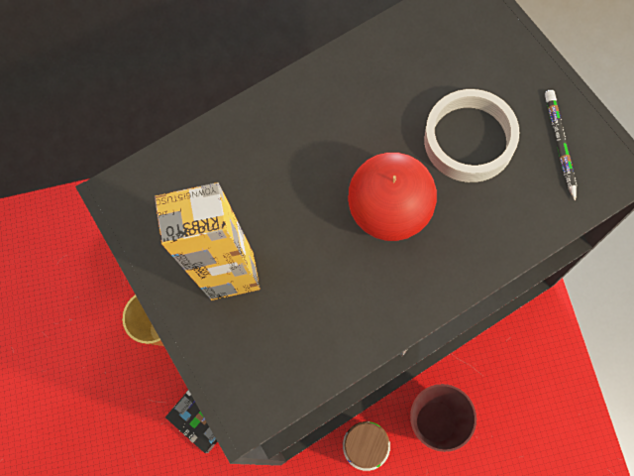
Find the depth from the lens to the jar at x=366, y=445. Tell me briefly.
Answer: 0.959 m or so.
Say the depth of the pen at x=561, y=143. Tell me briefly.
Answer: I'd say 0.714 m.
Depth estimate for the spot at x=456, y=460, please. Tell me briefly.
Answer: 1.052 m, roughly.
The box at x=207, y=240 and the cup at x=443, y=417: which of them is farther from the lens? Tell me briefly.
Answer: the cup
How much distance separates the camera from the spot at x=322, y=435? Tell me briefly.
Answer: About 1.063 m.
